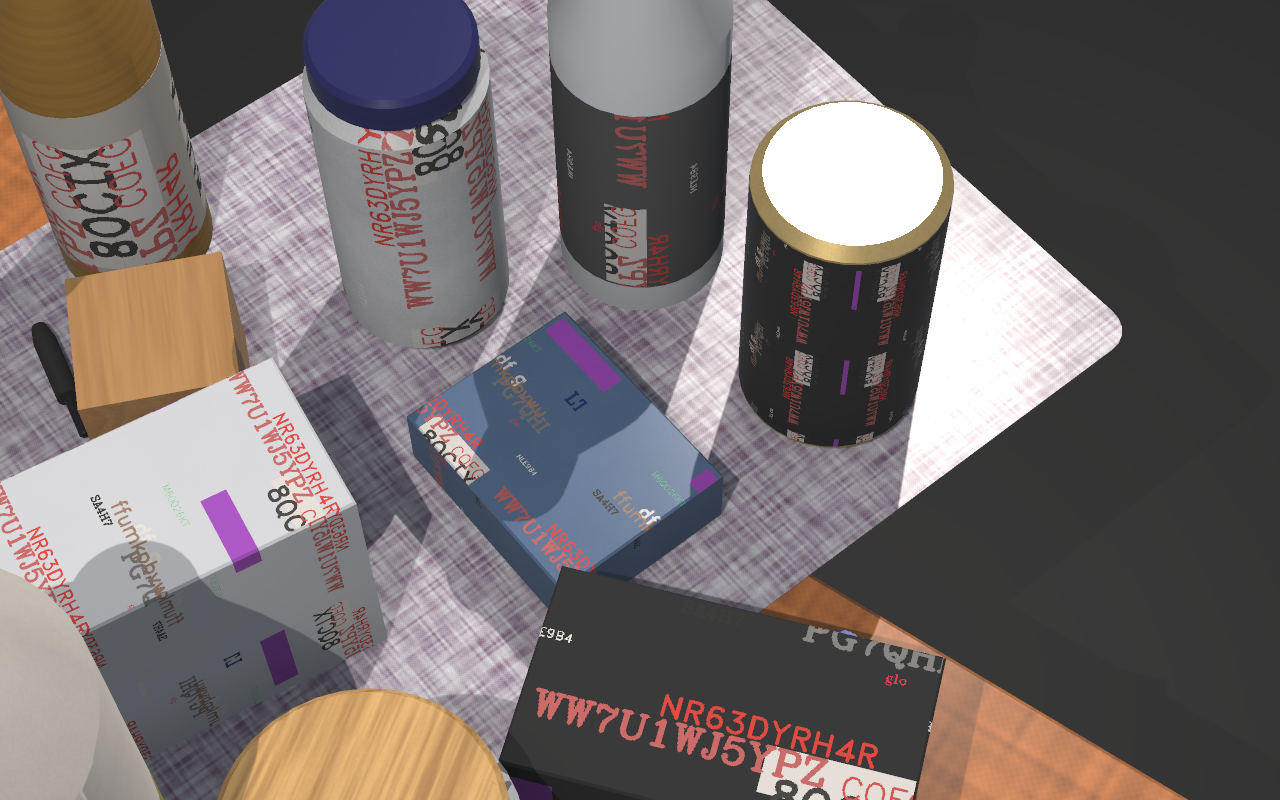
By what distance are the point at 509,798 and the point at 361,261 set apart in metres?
0.230

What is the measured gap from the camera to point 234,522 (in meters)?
0.682

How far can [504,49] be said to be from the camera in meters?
0.905

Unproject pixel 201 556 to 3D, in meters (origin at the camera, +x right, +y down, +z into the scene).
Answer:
(-0.132, 0.047, 0.676)

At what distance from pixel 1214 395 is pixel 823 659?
100.3 cm

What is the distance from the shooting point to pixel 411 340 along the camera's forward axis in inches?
32.22

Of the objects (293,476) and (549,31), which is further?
(549,31)

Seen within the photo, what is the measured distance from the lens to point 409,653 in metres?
0.764

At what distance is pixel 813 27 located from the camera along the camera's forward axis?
70.87 inches

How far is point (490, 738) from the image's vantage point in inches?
29.42

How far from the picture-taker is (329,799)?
615 mm

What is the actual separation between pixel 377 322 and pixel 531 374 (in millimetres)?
66

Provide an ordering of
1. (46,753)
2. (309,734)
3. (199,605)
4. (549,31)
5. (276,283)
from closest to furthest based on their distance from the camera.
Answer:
1. (46,753)
2. (309,734)
3. (199,605)
4. (549,31)
5. (276,283)

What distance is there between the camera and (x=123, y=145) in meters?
0.772

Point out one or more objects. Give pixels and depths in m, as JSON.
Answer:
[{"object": "cube", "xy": [151, 337], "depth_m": 0.767}, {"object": "jar", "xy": [408, 165], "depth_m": 0.731}]

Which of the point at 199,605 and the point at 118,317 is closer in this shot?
the point at 199,605

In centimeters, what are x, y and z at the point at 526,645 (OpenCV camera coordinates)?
(-3.9, 8.4, 76.5)

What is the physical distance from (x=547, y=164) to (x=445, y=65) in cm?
16.1
